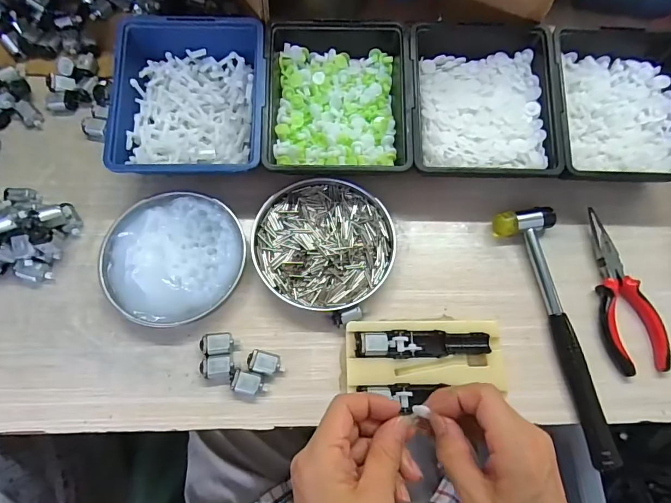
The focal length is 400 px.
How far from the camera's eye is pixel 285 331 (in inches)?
14.88

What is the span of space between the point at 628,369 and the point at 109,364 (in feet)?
1.551

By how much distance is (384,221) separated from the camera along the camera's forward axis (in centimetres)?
40.3

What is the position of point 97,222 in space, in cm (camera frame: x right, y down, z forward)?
(-24.5, -3.0, 41.5)

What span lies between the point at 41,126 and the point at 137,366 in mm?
298

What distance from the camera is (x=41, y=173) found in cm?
43.3

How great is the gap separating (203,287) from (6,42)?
0.388m

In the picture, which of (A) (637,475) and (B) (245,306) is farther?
(A) (637,475)

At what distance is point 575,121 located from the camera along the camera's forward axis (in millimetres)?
427

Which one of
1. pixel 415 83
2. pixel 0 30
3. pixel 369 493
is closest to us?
pixel 369 493

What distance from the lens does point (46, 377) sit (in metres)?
0.360

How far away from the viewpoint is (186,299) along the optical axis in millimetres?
375

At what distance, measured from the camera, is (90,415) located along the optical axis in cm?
34.9

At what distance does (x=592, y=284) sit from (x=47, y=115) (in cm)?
60.9

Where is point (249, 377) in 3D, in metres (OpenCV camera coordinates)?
(-0.076, 0.112, 0.357)

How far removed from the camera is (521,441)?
0.843 feet

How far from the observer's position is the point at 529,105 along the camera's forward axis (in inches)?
16.32

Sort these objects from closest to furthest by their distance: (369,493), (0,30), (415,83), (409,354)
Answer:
(369,493) < (409,354) < (415,83) < (0,30)

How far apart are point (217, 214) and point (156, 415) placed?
190 millimetres

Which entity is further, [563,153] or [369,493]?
[563,153]

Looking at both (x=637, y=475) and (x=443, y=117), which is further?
(x=637, y=475)

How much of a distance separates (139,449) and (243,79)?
2.792ft

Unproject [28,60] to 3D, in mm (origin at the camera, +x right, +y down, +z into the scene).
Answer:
(-365, -228, 479)
